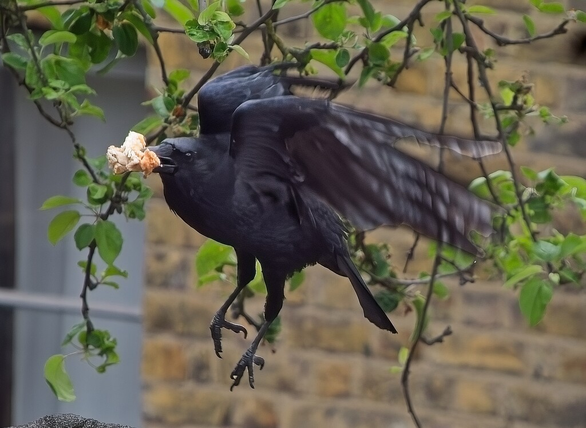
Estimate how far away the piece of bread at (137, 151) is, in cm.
1002.7
